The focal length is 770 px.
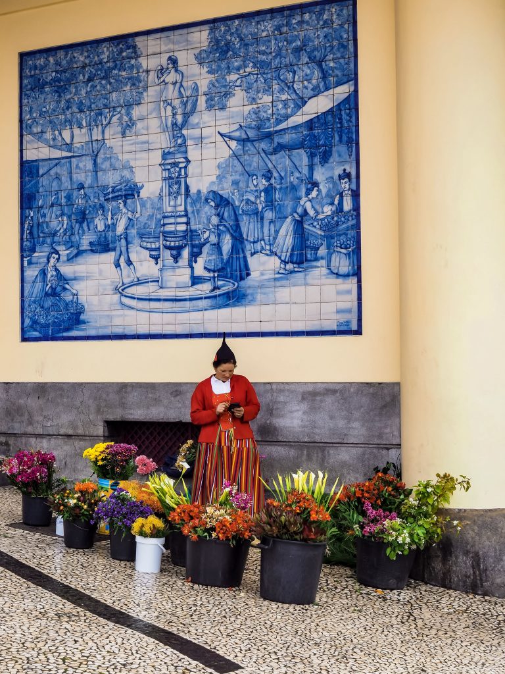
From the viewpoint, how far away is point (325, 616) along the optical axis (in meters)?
4.46

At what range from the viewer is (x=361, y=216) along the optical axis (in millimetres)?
6836

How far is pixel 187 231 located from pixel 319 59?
2009 millimetres

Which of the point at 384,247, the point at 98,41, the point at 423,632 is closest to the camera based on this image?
the point at 423,632

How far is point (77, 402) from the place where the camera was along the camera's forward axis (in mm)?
7902

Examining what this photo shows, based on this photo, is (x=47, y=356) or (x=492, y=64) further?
(x=47, y=356)

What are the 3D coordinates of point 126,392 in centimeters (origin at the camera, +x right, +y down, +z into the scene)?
(-126, 56, 770)

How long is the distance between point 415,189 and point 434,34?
1.08m

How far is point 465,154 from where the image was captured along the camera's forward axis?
528 centimetres

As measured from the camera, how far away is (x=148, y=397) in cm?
761

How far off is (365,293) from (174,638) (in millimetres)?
3729

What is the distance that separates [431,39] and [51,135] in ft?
14.2

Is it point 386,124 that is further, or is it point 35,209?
point 35,209

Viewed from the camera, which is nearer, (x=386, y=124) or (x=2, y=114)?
(x=386, y=124)

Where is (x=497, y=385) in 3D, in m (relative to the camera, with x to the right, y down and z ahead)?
(1.66, 0.33, 5.18)

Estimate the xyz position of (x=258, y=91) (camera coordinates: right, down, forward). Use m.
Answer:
(0.06, -2.32, 7.26)

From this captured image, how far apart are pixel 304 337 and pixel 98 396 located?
227 centimetres

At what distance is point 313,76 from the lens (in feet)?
23.2

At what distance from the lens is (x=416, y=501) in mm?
5145

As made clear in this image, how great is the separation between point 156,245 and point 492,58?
3.59 meters

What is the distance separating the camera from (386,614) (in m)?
4.55

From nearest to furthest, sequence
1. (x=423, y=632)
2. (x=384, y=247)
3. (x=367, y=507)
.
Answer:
(x=423, y=632) → (x=367, y=507) → (x=384, y=247)

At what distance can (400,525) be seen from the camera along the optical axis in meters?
4.98
